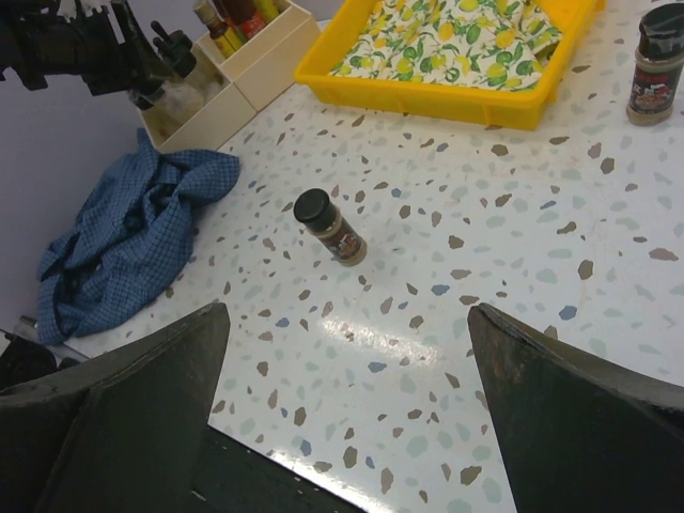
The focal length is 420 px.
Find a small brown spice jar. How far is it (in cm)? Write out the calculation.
Location: (322, 218)
Edge pixels: (318, 238), (343, 218)
Span in the image = sqrt((343 - 318)^2 + (238 - 218)^2) = 32 px
Actual span ≈ 3.4 cm
Depth = focal length * actual span / span in the image = 420 * 3.4 / 32 = 44.6 cm
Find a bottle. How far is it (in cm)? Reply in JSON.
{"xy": [658, 53], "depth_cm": 35.8}
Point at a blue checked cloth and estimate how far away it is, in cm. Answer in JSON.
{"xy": [126, 246], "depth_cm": 60.8}
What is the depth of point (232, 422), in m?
0.469
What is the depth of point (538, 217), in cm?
42.9
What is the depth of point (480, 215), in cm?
45.8
